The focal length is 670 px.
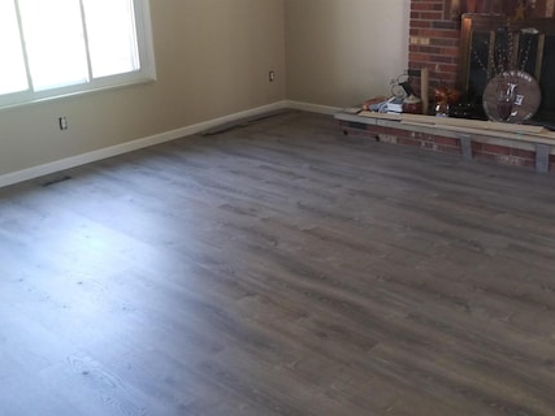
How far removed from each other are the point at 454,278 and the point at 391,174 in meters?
1.63

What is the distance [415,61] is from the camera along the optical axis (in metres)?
5.71

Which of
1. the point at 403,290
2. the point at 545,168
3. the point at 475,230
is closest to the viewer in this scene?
the point at 403,290

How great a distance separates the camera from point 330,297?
3.09 metres

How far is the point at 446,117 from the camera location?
5.19m

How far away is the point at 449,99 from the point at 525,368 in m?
3.19

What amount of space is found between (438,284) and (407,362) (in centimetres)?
69

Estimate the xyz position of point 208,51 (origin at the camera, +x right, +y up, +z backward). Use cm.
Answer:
(-62, 140, -595)

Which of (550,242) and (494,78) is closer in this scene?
(550,242)

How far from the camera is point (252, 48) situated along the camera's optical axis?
20.9ft

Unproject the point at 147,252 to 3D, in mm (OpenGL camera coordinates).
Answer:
(-707, -244, -3616)

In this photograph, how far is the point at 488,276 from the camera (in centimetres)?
324

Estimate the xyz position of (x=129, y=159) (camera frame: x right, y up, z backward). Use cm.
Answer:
(-118, 39, -531)

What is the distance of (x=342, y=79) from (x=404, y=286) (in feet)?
11.8

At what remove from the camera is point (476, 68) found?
17.4ft

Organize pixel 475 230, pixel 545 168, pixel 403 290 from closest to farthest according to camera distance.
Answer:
pixel 403 290 → pixel 475 230 → pixel 545 168

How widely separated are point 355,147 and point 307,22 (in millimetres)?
1692

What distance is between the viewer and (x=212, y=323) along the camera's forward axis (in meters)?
2.90

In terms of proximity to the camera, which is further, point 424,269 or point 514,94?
point 514,94

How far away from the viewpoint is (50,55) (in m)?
4.85

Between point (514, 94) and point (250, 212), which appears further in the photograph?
point (514, 94)

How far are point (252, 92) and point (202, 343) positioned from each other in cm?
412

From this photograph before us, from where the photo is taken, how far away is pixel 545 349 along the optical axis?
2645 millimetres
